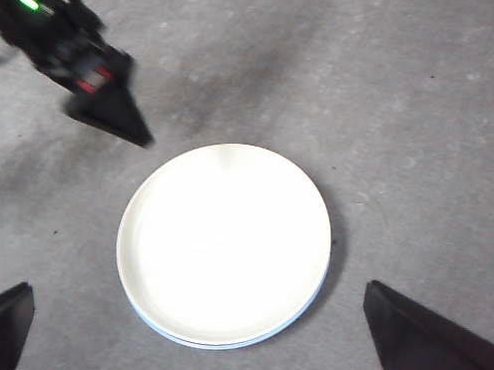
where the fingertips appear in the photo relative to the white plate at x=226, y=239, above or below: below
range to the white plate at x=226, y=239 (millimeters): 449
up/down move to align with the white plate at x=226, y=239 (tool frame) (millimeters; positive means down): 139
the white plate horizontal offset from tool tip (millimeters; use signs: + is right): 27
